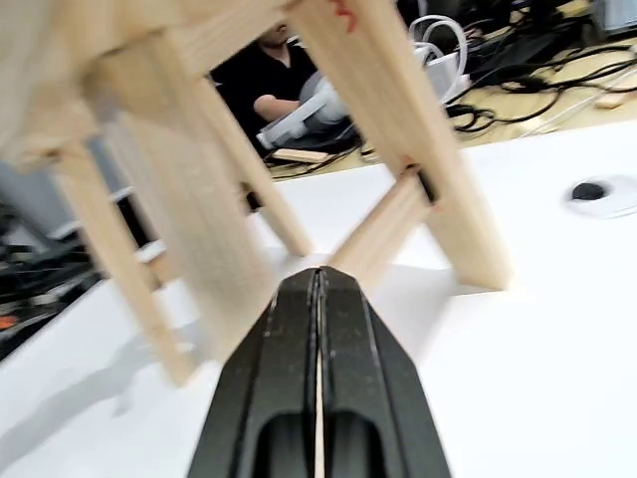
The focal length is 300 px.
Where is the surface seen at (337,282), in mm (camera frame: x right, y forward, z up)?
(5, 79, -7)

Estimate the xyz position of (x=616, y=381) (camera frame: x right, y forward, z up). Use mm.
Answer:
(160, 159, -67)

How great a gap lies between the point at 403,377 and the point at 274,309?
0.105 feet

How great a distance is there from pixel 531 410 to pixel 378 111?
0.611 feet

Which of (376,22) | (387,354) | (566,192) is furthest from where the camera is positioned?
(566,192)

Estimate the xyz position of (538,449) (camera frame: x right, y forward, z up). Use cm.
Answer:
(11.2, 15.3, -9.9)

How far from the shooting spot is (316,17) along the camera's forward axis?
0.504 feet

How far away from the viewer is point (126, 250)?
0.239m

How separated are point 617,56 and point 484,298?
0.509 meters

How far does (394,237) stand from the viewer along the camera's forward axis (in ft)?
0.550

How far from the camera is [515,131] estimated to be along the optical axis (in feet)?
1.336

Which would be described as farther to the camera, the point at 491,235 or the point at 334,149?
the point at 334,149

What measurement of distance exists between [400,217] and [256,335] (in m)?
0.126

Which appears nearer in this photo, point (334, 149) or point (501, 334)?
point (501, 334)

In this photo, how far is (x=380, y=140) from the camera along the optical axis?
180mm

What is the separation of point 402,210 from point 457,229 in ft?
0.184

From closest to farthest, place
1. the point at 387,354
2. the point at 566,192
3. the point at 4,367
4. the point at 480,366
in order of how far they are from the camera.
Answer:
1. the point at 387,354
2. the point at 480,366
3. the point at 566,192
4. the point at 4,367

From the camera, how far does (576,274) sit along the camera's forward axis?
0.214m

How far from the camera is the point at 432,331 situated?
0.746 ft

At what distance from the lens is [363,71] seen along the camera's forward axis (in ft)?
0.513

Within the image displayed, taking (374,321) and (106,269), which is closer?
(374,321)

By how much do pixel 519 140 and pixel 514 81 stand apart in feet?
0.735

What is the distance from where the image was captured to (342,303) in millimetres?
72
